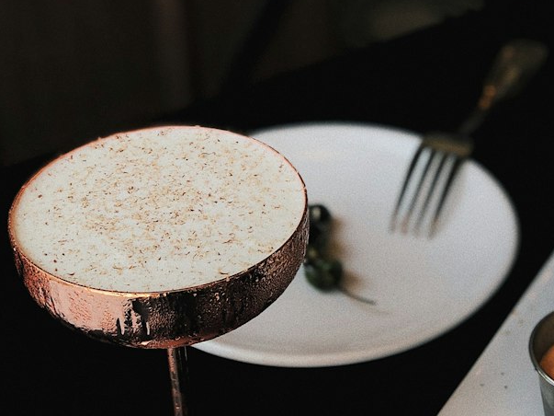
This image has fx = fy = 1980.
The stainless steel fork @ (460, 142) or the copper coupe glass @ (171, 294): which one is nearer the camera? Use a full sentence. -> In the depth comparison of the stainless steel fork @ (460, 142) and the copper coupe glass @ (171, 294), the closer one is the copper coupe glass.
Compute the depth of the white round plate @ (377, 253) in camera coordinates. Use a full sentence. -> Relative to the camera, the white round plate @ (377, 253) sits at a depth of 859 millimeters.
